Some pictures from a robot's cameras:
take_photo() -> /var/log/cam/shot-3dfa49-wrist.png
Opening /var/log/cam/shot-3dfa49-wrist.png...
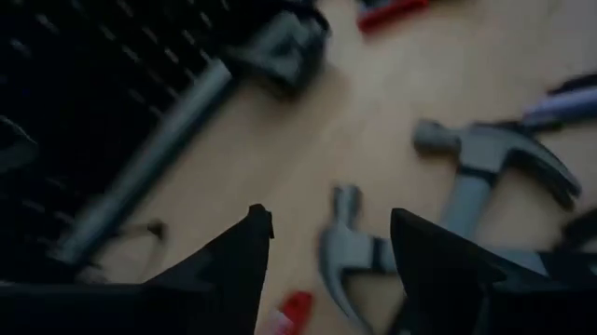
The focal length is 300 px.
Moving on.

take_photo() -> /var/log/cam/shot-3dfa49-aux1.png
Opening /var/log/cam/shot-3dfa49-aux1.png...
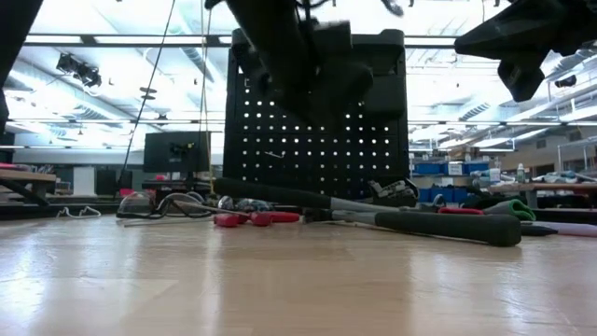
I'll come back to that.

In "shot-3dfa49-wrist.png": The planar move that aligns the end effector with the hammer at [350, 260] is 2.5 cm to the right and 7.9 cm down.
